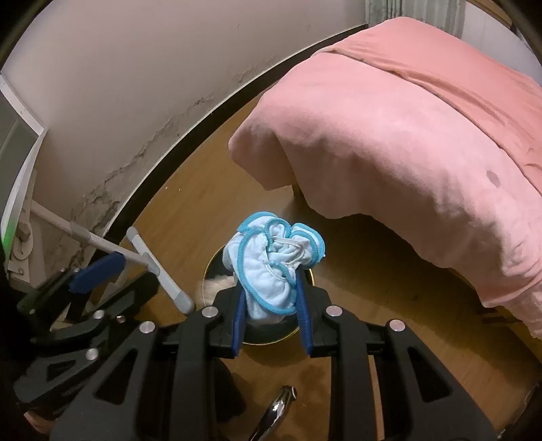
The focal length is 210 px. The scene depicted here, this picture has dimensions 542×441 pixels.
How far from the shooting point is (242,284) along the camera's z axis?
9.6 cm

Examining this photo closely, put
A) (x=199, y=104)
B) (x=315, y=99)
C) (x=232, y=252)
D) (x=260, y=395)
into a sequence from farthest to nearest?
(x=199, y=104), (x=260, y=395), (x=315, y=99), (x=232, y=252)

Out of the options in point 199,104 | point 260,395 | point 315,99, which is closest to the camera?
point 315,99

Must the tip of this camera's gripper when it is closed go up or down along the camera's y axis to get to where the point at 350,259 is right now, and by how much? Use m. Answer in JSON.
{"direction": "down", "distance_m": 0.079}

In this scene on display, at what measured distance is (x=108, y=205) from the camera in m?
0.700

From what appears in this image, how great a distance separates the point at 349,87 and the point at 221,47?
756 millimetres

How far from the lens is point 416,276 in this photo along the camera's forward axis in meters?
0.552

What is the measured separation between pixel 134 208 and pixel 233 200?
0.497 meters

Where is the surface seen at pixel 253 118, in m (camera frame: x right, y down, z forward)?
(-0.035, -0.196, 0.355)

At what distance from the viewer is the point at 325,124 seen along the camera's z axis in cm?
29.0

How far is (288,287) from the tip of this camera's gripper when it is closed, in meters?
0.031

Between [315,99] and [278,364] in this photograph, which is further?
[278,364]

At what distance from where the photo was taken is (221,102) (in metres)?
0.915

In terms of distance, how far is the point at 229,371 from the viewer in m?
0.542

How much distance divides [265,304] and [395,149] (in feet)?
0.944

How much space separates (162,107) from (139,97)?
12.3 cm

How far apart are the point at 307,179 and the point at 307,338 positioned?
350 mm

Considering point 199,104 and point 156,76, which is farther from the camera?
point 199,104

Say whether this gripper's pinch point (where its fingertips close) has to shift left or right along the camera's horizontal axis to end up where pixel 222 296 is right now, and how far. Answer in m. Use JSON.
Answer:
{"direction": "left", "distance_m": 0.024}

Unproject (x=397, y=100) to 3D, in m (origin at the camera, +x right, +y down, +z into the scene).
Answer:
(0.260, -0.254, 0.318)

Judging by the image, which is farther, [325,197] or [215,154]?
[215,154]

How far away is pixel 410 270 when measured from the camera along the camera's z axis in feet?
1.853

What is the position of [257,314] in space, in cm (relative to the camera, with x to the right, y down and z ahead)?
(-0.7, 4.4, 9.2)

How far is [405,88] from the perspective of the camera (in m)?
0.343

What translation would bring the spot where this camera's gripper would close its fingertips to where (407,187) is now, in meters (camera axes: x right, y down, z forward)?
(0.202, -0.089, 0.133)

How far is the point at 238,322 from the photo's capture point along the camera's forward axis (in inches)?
2.95

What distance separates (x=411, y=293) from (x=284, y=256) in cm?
65.3
